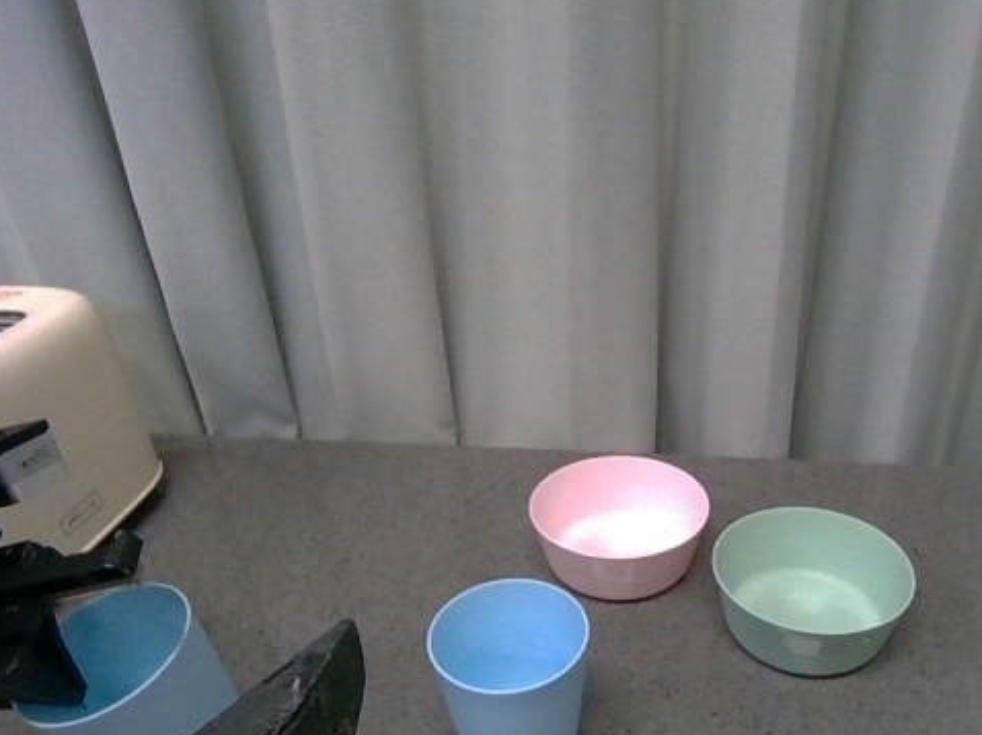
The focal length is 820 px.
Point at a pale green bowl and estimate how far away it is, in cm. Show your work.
Position in the image: (816, 588)
Opposite edges: (722, 591), (913, 591)
Apparent size = 913 - 722 = 191 px
Real size ≈ 11.6 cm
Depth = focal length · real size / apparent size = 820 · 11.6 / 191 = 49.8 cm
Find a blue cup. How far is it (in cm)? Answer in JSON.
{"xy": [506, 643], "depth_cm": 43.9}
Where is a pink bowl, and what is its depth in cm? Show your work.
Position in the image: (617, 520)
Opposite edges: (537, 528), (701, 528)
Apparent size = 701 - 537 = 164 px
Real size ≈ 11.3 cm
Depth = focal length · real size / apparent size = 820 · 11.3 / 164 = 56.5 cm
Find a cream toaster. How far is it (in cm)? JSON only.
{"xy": [46, 362], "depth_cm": 52.6}
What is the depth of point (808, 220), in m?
0.601
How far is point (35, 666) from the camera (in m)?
0.326
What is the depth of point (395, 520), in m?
0.617
